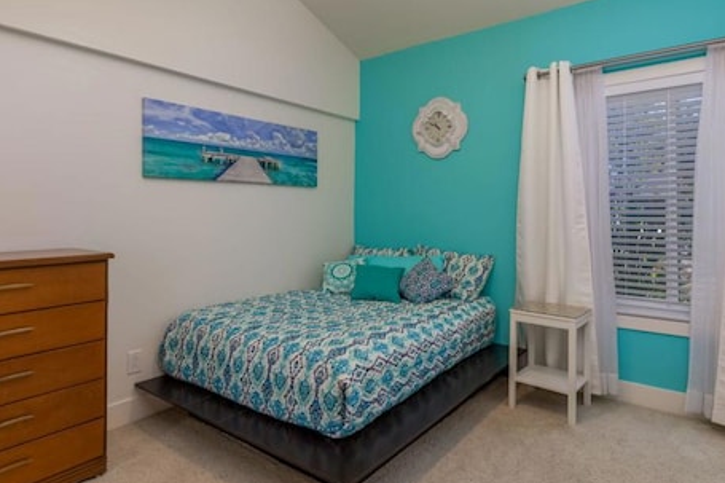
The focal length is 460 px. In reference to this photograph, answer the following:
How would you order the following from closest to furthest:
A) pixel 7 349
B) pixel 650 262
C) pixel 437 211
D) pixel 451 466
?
pixel 7 349
pixel 451 466
pixel 650 262
pixel 437 211

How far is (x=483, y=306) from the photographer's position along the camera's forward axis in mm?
3248

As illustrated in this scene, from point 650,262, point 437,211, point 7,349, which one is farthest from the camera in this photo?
point 437,211

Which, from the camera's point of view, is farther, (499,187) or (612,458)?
(499,187)

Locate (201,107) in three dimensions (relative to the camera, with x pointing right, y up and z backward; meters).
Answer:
(-1.07, 0.90, -2.96)

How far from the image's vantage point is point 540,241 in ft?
10.3

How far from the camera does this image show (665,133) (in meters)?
2.83

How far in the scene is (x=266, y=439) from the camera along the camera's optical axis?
2.04 metres

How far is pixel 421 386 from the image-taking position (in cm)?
249

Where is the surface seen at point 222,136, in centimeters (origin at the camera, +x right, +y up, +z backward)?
(-97, 73, -309)

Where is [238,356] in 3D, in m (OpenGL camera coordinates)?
(-0.63, -0.58, -2.35)

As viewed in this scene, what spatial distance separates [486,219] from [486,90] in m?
0.99

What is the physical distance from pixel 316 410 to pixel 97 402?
102cm

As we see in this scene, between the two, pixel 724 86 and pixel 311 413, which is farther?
pixel 724 86

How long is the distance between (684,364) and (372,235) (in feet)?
7.95

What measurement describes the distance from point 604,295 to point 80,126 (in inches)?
129

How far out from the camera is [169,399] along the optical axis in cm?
249

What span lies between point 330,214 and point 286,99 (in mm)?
1088

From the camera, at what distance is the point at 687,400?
109 inches

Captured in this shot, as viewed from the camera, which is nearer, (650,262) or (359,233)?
(650,262)

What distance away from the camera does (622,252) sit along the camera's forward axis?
3.02 meters

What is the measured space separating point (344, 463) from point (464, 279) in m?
1.85

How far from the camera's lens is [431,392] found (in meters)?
2.50
